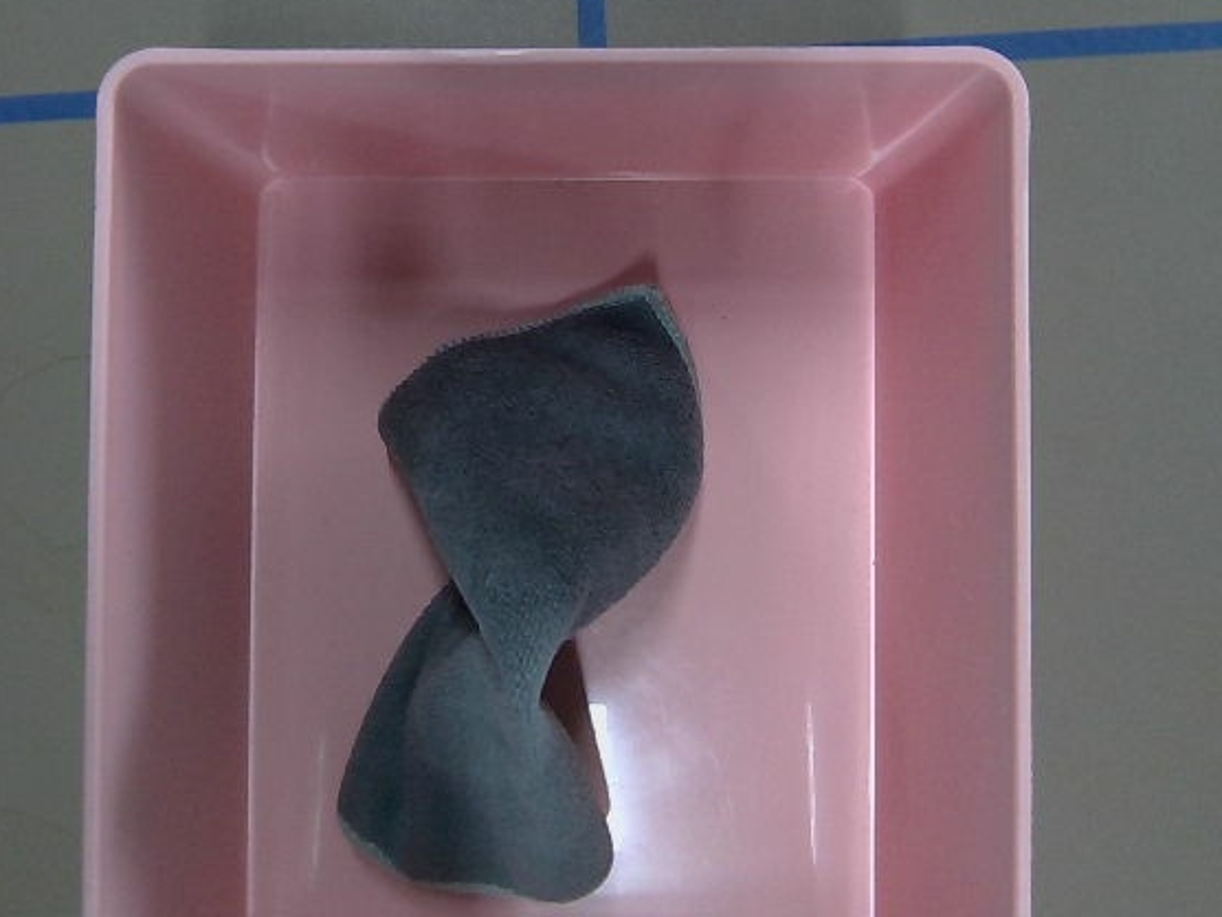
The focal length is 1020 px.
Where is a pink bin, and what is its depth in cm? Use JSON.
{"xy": [181, 522], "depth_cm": 31.5}
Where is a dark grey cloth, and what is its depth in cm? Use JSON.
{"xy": [532, 500], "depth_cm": 30.3}
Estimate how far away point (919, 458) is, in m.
0.330
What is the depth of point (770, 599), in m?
0.363
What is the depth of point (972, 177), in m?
0.290
